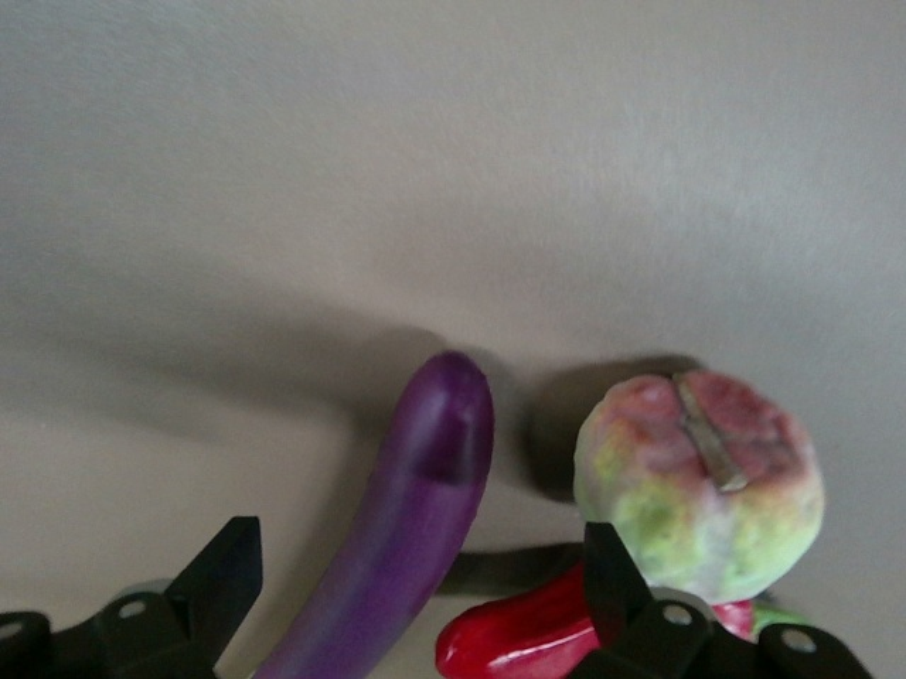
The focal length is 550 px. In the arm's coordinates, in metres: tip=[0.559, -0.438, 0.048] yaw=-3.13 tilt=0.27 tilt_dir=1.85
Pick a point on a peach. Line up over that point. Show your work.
Peach: at (702, 490)
Going straight down, the gripper lands at: (422, 528)
Gap right in the picture ≈ 0.081 m
Gap up in the picture ≈ 0.021 m
Picture right, in the arm's axes = (cos(yaw), sin(yaw)) = (cos(-3.13), sin(-3.13)) = (-1.000, -0.012)
Picture up, in the arm's axes = (-sin(yaw), cos(yaw)) = (0.012, -1.000)
Move = gap right × picture right + gap up × picture up = 0.081 × (-1.000, -0.012) + 0.021 × (0.012, -1.000) = (-0.081, -0.022) m
Goal = tip + move = (0.559, -0.438) + (-0.081, -0.022) = (0.478, -0.460) m
Length of the move = √((-0.081)² + (-0.022)²) = 0.084 m
Already lined up (within 0.02 m)? 0.084 ≥ 0.02, so no
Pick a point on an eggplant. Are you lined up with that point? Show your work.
Eggplant: at (402, 525)
Going straight down, the gripper lands at: (422, 528)
Gap right in the picture ≈ -0.006 m
Gap up in the picture ≈ 0.001 m
Picture right, in the arm's axes = (cos(yaw), sin(yaw)) = (cos(-3.13), sin(-3.13)) = (-1.000, -0.012)
Picture up, in the arm's axes = (-sin(yaw), cos(yaw)) = (0.012, -1.000)
Move = gap right × picture right + gap up × picture up = -0.006 × (-1.000, -0.012) + 0.001 × (0.012, -1.000) = (0.006, -0.001) m
Goal = tip + move = (0.559, -0.438) + (0.006, -0.001) = (0.565, -0.439) m
Length of the move = √(0.006² + (-0.001)²) = 0.006 m
Lined up (within 0.02 m)? 0.006 < 0.02, so yes
